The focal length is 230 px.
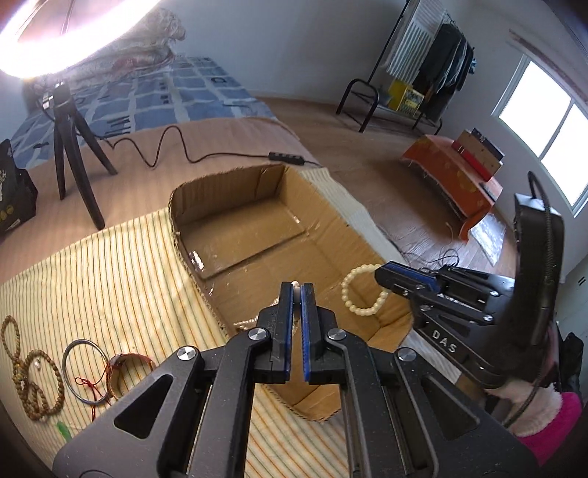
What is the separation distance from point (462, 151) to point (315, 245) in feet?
5.645

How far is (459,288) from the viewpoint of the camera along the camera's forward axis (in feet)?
0.502

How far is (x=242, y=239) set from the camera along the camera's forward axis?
0.901ft

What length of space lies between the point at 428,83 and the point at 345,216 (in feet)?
7.212

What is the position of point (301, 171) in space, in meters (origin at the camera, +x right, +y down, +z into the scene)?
(0.013, -0.112, 0.408)

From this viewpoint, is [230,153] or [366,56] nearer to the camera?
[230,153]

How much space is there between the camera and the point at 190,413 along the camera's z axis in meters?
0.046

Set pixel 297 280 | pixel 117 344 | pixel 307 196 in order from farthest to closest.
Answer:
pixel 307 196 → pixel 297 280 → pixel 117 344

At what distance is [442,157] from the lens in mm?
1201

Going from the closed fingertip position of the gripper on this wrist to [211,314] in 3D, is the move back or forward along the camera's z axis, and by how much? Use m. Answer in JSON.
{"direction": "forward", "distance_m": 0.083}

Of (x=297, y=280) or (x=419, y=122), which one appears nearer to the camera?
(x=297, y=280)

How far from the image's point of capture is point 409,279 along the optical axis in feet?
0.547

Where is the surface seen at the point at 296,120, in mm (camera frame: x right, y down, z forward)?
(9, -747, 1393)

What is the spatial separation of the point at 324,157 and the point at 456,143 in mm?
1139

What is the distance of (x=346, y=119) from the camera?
172.3 cm

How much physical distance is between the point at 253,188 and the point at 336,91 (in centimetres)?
200.0

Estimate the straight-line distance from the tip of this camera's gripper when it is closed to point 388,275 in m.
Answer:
0.098

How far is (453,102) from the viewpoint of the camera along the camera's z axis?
196.4cm

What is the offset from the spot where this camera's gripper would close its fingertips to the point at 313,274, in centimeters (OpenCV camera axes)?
(2.4, 1.7, 14.7)

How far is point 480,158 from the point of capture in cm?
120.0

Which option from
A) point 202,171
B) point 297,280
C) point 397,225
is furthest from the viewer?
point 397,225

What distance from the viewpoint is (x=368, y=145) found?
1.497 meters

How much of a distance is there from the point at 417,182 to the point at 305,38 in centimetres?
135.7

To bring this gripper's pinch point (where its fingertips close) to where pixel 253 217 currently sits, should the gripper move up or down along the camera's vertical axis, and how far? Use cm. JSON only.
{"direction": "up", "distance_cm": 5.4}

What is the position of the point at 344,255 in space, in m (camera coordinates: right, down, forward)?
(0.063, 0.029, 0.280)

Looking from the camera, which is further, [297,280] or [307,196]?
[307,196]

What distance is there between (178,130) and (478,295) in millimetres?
548
